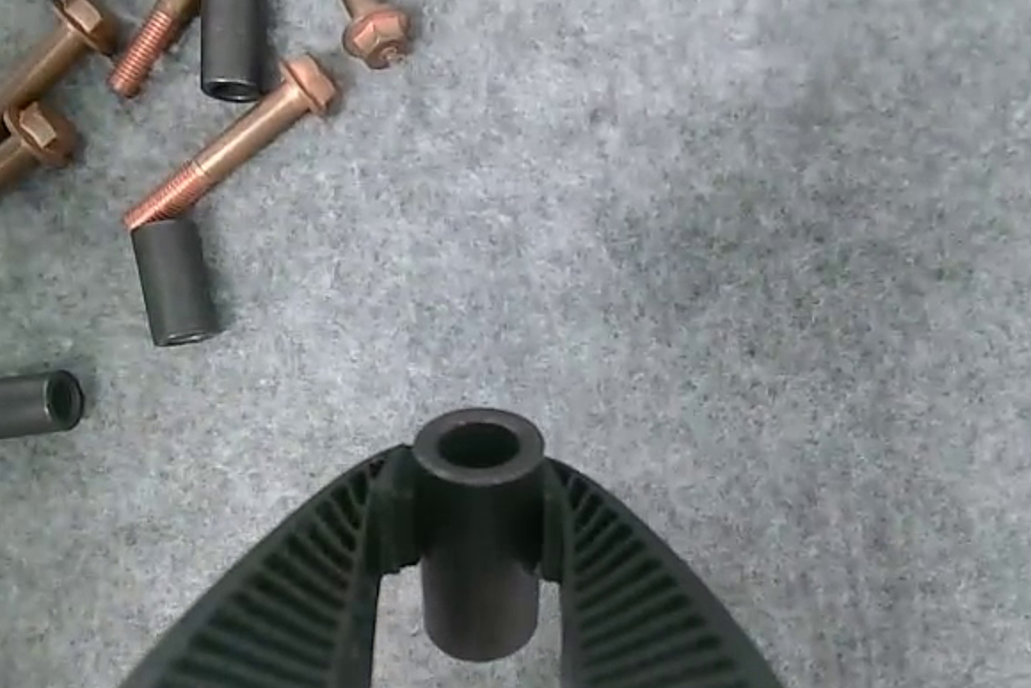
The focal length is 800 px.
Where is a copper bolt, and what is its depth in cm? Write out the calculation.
Location: (304, 95)
Edges: (168, 218), (322, 70)
Span in pixels = sqrt((322 - 168)^2 + (218 - 70)^2) = 214 px
Physical span ≈ 6.4 cm
Depth = focal length * physical span / span in pixels = 800 * 6.4 / 214 = 23.9 cm
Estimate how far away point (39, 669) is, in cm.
24.1
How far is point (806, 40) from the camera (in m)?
0.234
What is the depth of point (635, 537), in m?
0.109
